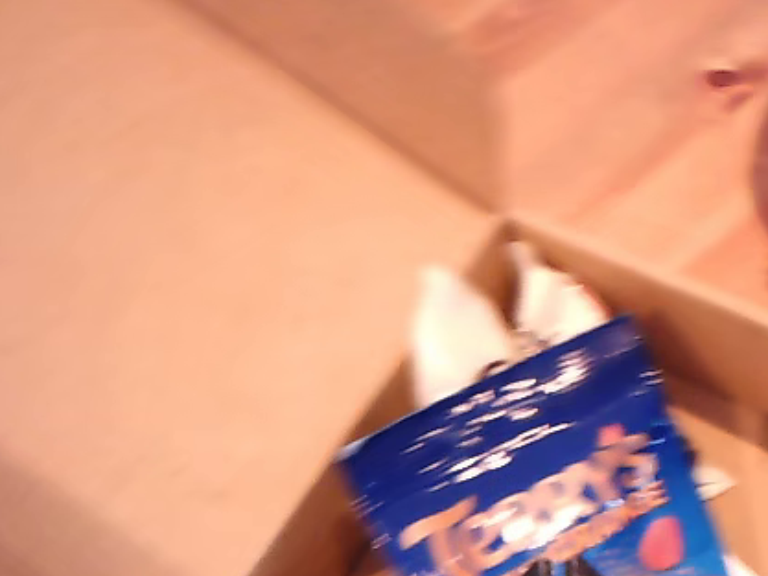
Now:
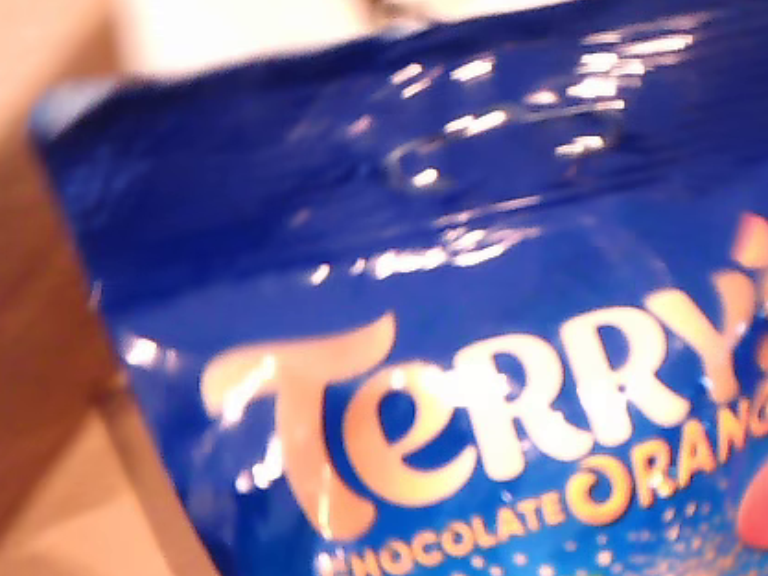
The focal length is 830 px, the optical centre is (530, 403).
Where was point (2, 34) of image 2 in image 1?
[357, 378]
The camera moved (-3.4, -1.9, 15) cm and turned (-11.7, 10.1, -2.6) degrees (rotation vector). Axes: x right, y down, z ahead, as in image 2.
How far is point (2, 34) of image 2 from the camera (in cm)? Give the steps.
Same point in image 1: (357, 378)
Lens distortion: small
Corrected for the turn = (357, 378) rotated by (11.7, -10.1, 2.6) degrees = (194, 186)
Parallax in x = 194 − 2 = 192 px
Pixels from centre = 194 − 530 = -336 px
Depth = (focal length × move right − pixels from centre × move ahead) ÷ parallax = (830 × (-3.4) − (-336) × 15) ÷ 192 = (-2822 − (-5040)) ÷ 192 = 2218 ÷ 192 = 11.6 cm
